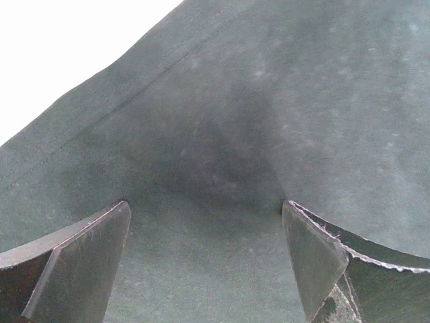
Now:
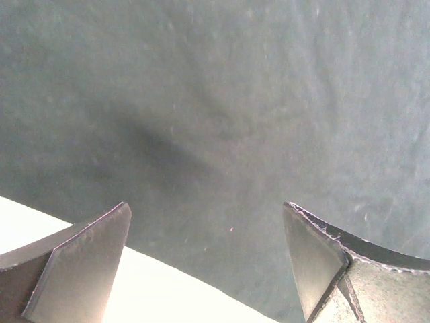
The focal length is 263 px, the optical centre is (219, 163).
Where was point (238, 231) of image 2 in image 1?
out of view
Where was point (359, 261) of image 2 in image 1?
on the gripper
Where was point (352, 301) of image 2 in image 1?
on the gripper
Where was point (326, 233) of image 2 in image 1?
on the gripper
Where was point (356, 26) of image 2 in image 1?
out of view
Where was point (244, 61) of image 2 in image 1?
hidden
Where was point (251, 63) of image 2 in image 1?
hidden
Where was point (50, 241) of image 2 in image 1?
on the gripper
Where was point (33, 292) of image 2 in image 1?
on the gripper
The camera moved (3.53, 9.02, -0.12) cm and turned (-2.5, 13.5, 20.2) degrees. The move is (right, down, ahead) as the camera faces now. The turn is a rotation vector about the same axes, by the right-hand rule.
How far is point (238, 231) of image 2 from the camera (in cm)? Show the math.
Same point in image 1: out of view, so can't triangulate
Estimated depth ~ 22.2 cm
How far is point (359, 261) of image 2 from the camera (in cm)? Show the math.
Same point in image 1: it moves with the camera, so can't triangulate
Estimated depth ~ 6.9 cm
